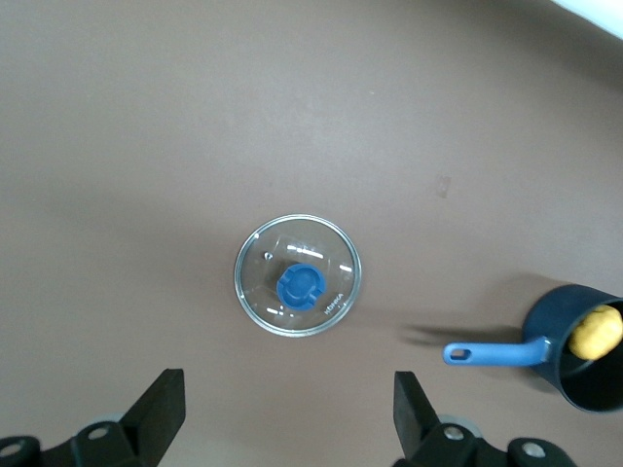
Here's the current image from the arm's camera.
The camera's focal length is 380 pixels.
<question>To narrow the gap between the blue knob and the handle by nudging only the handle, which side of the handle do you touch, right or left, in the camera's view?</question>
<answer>right</answer>
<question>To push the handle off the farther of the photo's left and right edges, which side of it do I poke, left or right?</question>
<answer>right</answer>
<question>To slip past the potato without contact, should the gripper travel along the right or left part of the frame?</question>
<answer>left</answer>
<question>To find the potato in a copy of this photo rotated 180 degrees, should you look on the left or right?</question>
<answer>left</answer>
